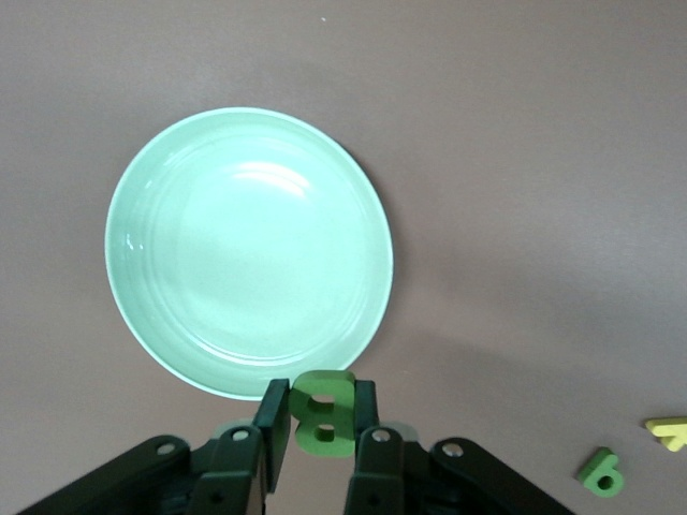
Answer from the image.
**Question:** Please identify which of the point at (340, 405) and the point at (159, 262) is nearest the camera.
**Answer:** the point at (340, 405)

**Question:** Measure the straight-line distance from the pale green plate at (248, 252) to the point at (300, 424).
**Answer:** Roughly 17.1 centimetres.

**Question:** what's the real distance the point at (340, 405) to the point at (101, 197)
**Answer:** ~26.2 centimetres

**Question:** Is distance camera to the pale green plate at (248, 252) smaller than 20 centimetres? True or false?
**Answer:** False

